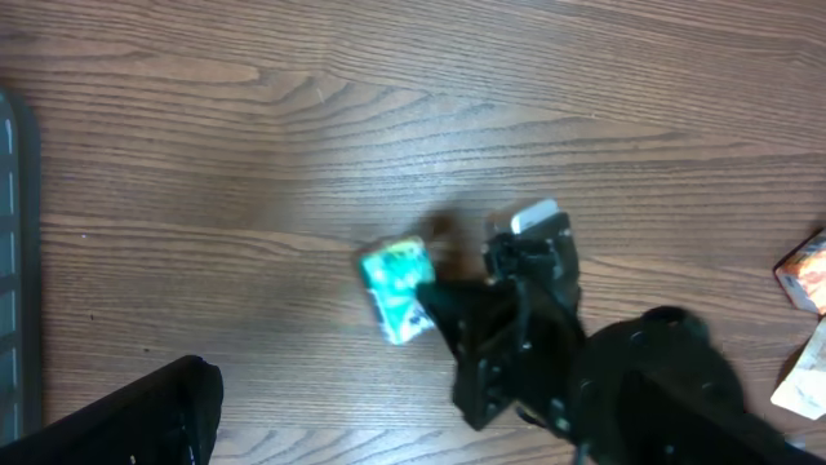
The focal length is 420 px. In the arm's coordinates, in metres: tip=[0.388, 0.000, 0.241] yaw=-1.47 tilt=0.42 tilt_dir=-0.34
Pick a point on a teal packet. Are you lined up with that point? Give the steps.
Teal packet: at (394, 265)
Where the gripper would land: (356, 253)
Offset right in the image ≈ 0.027 m
Offset up in the image ≈ -0.006 m
Image right, in the arm's axes = (cos(yaw), sin(yaw)) = (cos(-1.47), sin(-1.47)) = (0.101, -0.995)
Image up, in the arm's axes = (-sin(yaw), cos(yaw)) = (0.995, 0.101)
Move = offset right × image right + offset up × image up = 0.027 × (0.101, -0.995) + (-0.006) × (0.995, 0.101) = (-0.003, -0.027) m
Target = tip + move = (0.388, 0.000) + (-0.003, -0.027) = (0.385, -0.027) m
Distance to move = √((-0.003)² + (-0.027)²) = 0.027 m
Lined up (within 0.02 m)? 0.027 ≥ 0.02, so no
